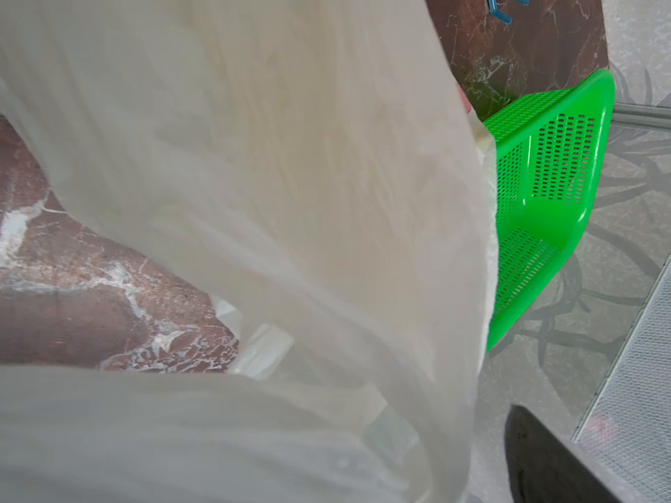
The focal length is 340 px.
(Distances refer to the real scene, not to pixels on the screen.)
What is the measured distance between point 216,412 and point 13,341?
13.0 cm

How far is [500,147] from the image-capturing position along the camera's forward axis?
0.293m

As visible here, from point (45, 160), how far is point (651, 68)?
0.881 meters

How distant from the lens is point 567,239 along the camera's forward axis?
509 mm

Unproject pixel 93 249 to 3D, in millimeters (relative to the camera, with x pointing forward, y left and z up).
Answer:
(235, 154, 2)

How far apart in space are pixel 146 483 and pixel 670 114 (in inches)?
37.80

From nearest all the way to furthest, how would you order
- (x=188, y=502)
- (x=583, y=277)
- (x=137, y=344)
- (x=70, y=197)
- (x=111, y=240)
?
(x=188, y=502) → (x=70, y=197) → (x=111, y=240) → (x=137, y=344) → (x=583, y=277)

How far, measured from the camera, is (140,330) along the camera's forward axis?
27.3 cm

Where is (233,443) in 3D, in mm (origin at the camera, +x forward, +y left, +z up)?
(195, 54, -96)

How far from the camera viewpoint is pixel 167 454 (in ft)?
0.735

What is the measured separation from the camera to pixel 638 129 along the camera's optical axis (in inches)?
26.34

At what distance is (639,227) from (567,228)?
0.265 meters

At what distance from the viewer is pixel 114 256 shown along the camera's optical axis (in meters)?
0.243

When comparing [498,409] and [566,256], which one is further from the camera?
[498,409]

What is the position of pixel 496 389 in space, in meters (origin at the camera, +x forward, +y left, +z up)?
(0.718, -0.346, -0.273)

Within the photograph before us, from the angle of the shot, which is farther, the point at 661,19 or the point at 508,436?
the point at 661,19

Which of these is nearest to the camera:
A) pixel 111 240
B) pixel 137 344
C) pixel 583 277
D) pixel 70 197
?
pixel 70 197

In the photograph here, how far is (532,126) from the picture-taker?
1.004ft

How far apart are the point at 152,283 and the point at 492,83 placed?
1.377 feet

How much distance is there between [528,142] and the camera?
1.598 ft

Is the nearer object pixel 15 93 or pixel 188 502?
pixel 188 502

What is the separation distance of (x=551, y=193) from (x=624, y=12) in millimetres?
321

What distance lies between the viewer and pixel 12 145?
0.195 meters
